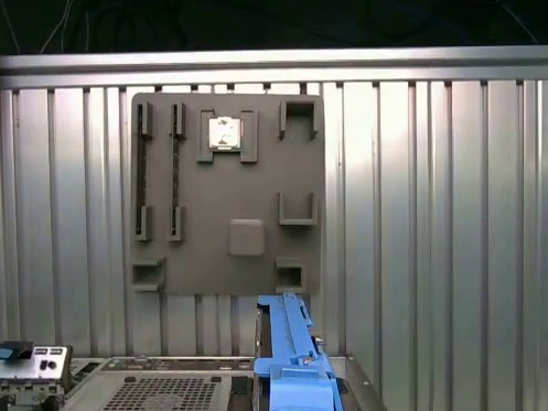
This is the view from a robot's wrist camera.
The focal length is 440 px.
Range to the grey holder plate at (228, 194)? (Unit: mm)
about 476 mm
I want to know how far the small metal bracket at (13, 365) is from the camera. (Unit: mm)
about 345 mm
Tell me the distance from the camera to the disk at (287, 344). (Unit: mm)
about 162 mm
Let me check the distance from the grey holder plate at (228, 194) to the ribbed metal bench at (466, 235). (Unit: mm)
about 269 mm
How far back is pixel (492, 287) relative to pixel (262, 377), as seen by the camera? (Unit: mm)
about 354 mm
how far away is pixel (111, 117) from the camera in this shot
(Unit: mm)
about 484 mm
